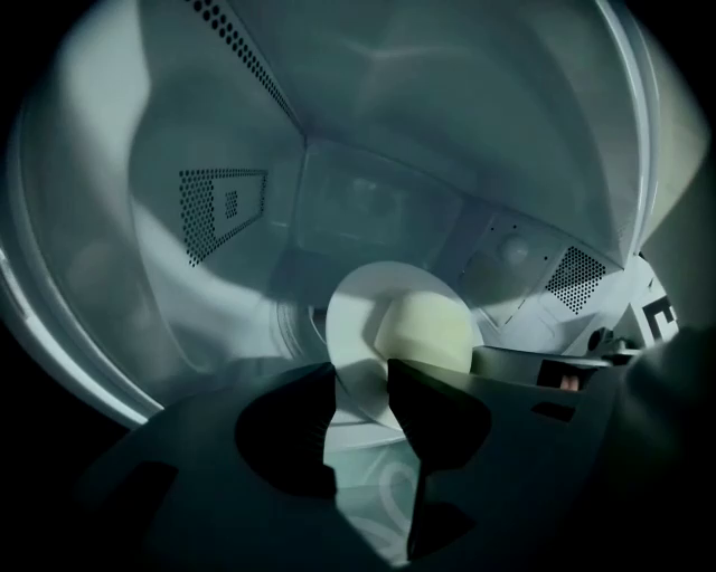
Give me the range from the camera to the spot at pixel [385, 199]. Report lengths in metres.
0.235 m
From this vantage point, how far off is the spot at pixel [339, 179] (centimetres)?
21.1 cm
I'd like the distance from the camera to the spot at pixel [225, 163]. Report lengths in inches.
3.3 in
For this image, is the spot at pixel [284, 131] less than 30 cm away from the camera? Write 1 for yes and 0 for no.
1
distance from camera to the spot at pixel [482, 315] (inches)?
7.9 in
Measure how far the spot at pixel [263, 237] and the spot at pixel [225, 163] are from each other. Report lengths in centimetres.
10.5 cm
